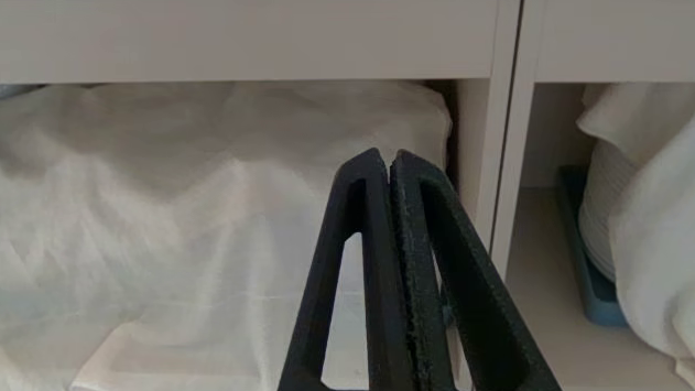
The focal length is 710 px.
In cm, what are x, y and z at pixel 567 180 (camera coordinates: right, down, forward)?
(30.3, -2.2, 100.2)

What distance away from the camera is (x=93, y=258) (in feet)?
2.666

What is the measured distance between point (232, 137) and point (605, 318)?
18.76 inches

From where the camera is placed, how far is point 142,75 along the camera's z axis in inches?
21.98

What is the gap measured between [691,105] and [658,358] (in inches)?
11.78

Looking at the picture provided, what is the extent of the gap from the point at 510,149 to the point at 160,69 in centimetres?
28.6

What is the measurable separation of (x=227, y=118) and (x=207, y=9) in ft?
1.064

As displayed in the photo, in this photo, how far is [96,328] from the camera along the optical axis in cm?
84.6

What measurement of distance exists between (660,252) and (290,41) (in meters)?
0.460

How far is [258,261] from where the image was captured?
2.547ft

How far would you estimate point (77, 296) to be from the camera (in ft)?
2.752

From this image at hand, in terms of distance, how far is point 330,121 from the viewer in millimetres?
815

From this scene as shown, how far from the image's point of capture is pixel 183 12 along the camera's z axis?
51.9 centimetres

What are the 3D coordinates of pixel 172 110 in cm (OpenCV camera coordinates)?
(-21.0, -10.2, 85.2)

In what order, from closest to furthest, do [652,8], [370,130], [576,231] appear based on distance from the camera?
[652,8], [370,130], [576,231]

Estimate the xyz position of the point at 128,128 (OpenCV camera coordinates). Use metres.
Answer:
(-0.253, -0.078, 0.818)

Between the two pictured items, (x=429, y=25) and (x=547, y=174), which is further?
(x=547, y=174)

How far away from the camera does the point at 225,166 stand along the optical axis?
762 mm

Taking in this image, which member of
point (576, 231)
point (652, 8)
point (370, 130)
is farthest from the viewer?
point (576, 231)

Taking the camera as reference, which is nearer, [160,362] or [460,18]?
[460,18]

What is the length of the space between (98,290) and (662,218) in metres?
0.625

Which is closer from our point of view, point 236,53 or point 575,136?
point 236,53

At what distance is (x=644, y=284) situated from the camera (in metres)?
0.771
